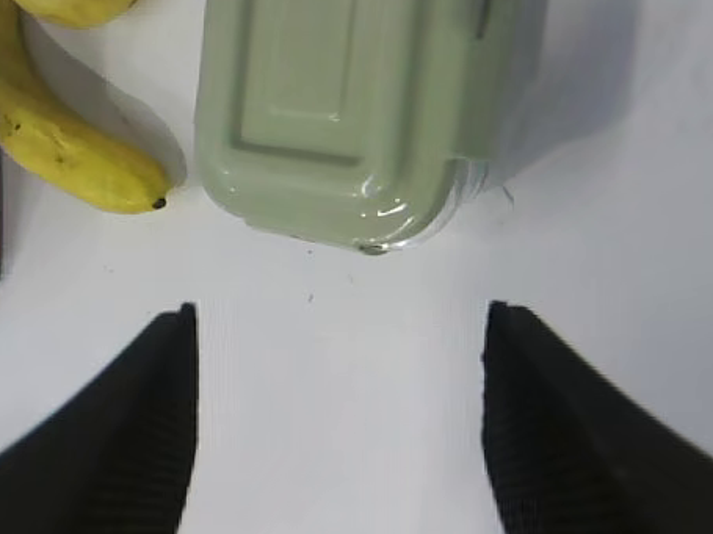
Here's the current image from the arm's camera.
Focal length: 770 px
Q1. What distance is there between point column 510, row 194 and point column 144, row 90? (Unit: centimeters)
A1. Estimated: 19.5 cm.

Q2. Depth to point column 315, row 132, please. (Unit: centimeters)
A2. 22.8 cm or so.

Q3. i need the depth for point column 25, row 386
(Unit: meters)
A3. 0.432 m from the camera.

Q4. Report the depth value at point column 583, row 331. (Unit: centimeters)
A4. 25.0 cm or so.

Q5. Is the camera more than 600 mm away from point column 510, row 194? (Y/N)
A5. N

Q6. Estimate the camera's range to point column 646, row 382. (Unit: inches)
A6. 9.5 in from the camera.

